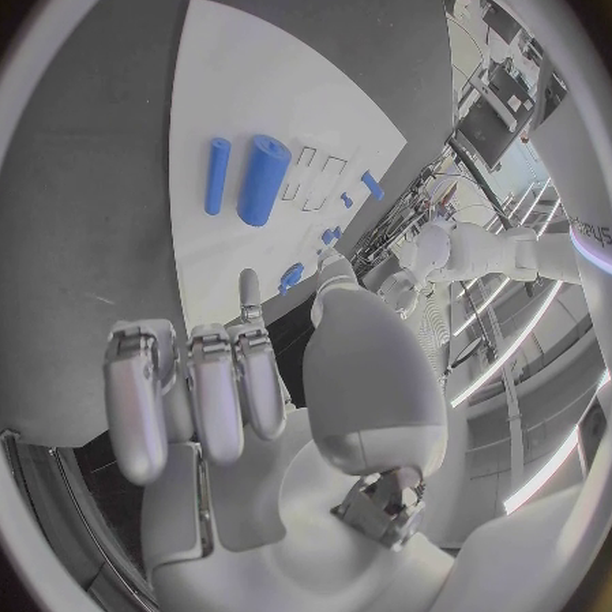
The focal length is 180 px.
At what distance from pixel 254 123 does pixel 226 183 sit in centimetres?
4.8

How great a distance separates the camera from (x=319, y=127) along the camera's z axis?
0.151m

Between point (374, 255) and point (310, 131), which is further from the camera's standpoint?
point (374, 255)

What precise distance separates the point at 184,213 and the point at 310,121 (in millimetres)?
132

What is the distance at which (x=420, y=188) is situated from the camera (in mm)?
576

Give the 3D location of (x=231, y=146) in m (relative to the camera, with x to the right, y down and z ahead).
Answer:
(-0.052, -0.090, 0.104)

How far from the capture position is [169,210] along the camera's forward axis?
4.71 inches

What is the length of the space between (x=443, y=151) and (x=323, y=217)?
62.1cm

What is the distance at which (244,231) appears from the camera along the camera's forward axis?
20.0 centimetres

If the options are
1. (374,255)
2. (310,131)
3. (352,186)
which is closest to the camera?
(310,131)

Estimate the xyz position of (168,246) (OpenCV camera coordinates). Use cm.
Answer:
(-13.1, -4.6, 14.2)

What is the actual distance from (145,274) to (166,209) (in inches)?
2.59

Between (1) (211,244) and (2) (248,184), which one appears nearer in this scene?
(2) (248,184)

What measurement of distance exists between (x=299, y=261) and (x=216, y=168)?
0.969 feet

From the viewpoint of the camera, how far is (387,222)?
675mm

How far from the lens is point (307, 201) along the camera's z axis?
0.218 metres

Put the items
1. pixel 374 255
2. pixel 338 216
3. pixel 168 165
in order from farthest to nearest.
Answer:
1. pixel 374 255
2. pixel 338 216
3. pixel 168 165

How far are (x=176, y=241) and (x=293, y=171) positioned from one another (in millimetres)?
127

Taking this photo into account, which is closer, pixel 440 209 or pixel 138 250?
pixel 138 250

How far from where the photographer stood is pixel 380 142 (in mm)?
232

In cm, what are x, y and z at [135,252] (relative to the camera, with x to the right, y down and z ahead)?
(-15.0, -3.7, 11.7)

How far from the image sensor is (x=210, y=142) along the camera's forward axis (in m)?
0.101

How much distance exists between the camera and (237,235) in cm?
19.7
